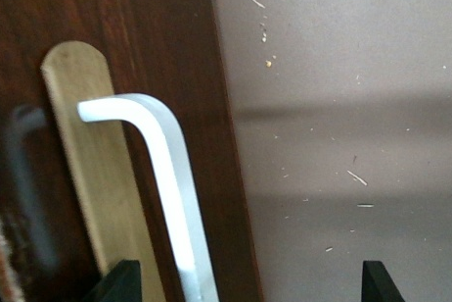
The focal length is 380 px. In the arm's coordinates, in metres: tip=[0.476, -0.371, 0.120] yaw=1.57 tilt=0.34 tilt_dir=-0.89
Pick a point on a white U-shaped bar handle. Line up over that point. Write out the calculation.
White U-shaped bar handle: at (144, 111)
Going straight down, the gripper lands at: (305, 165)
Offset right in the image ≈ -0.027 m
Offset up in the image ≈ 0.078 m
Image right, in the arm's axes = (cos(yaw), sin(yaw)) = (cos(1.57), sin(1.57)) = (0.001, 1.000)
Image up, in the arm's axes = (-sin(yaw), cos(yaw)) = (-1.000, 0.001)
Move = offset right × image right + offset up × image up = -0.027 × (0.001, 1.000) + 0.078 × (-1.000, 0.001) = (-0.078, -0.027) m
Goal = tip + move = (0.476, -0.371) + (-0.078, -0.027) = (0.398, -0.398) m
Length of the move = √((-0.078)² + (-0.027)²) = 0.083 m
Lined up to begin with (within 0.02 m)? 0.083 ≥ 0.02, so no
